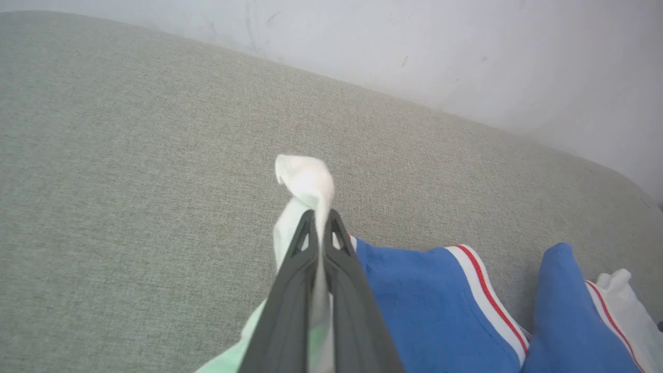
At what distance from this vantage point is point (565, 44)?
1.317 ft

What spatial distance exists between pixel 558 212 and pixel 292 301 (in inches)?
13.87

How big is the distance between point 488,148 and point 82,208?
0.408 m

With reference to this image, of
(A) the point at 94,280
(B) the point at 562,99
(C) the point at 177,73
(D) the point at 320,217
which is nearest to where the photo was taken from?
(D) the point at 320,217

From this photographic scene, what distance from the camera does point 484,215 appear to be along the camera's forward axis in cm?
24.6

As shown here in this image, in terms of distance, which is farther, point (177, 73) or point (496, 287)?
point (177, 73)

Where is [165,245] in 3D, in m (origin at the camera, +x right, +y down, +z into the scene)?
(-0.100, 0.039, 0.155)

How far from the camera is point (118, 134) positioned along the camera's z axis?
19.1 centimetres

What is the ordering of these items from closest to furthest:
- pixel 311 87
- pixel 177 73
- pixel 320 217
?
pixel 320 217
pixel 177 73
pixel 311 87

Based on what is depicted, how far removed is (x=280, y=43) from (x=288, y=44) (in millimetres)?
14

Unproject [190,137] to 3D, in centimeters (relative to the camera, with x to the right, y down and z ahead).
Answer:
(-11.3, -3.5, 20.7)

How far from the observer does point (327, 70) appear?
0.469 m

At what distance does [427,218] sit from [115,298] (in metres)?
0.220

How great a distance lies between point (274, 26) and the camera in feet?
1.349

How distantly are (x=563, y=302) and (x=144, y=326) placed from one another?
0.256m

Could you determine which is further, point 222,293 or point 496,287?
point 496,287

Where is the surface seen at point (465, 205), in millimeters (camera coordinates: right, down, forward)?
(129, 24, 246)

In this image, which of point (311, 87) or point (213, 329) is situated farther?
point (311, 87)

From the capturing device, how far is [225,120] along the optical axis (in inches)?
9.01

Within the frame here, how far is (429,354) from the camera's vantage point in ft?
0.489

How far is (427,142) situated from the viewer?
0.297m

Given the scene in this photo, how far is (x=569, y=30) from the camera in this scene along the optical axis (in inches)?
15.06

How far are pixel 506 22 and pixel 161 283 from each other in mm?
531
